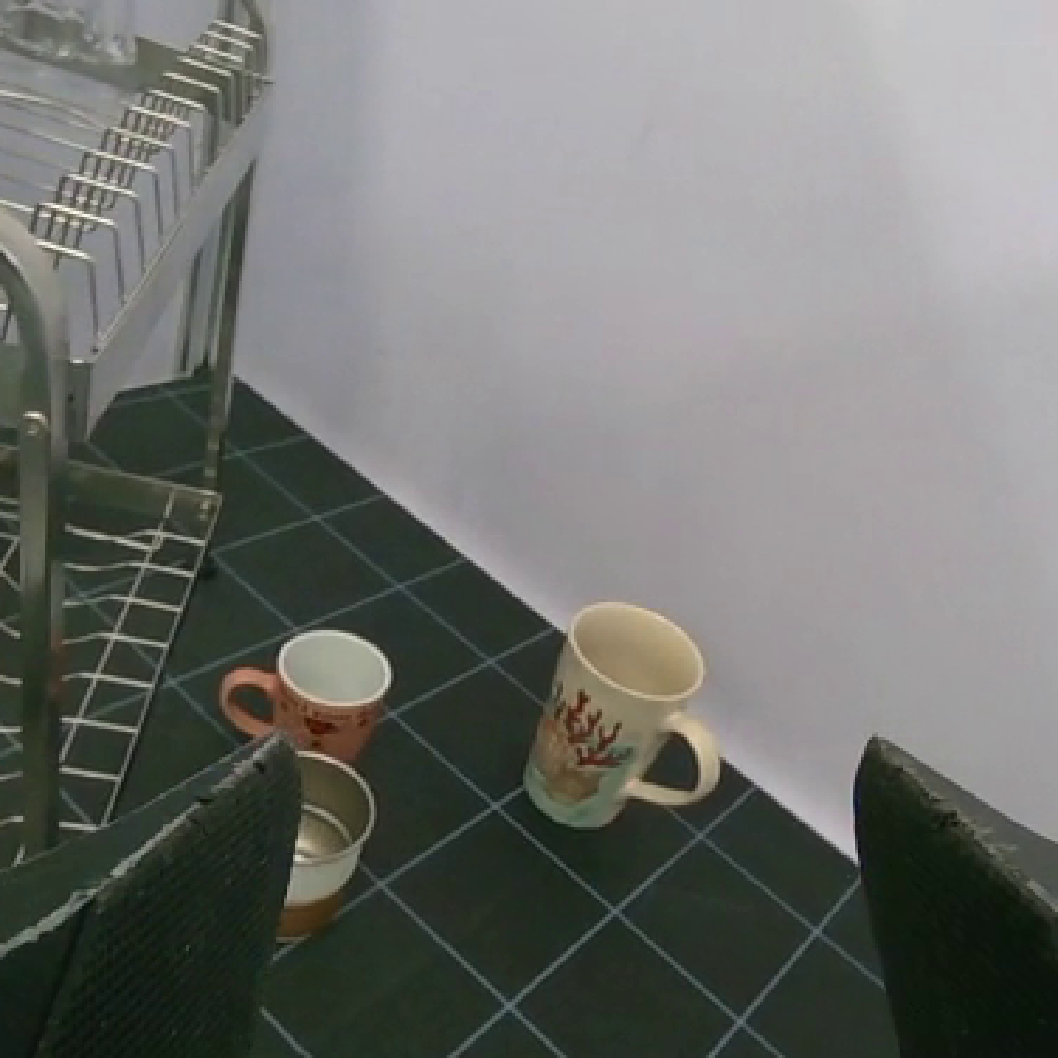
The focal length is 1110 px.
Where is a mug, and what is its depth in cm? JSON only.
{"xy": [631, 671], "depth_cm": 75.7}
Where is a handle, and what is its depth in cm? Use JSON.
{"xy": [693, 730], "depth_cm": 70.2}
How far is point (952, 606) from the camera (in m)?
0.75
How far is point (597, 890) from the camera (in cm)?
73.5
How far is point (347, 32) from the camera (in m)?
0.87
